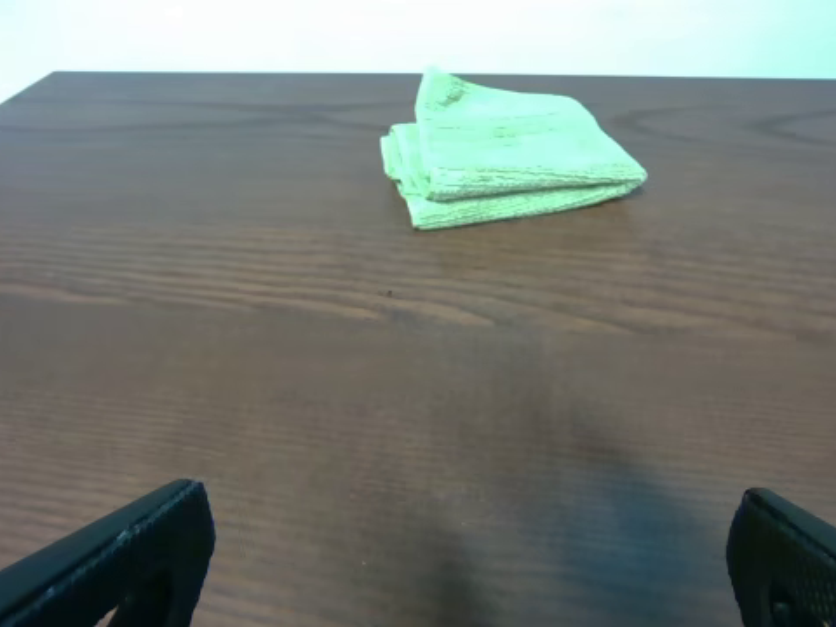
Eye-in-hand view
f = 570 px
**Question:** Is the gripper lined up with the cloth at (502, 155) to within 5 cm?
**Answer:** yes

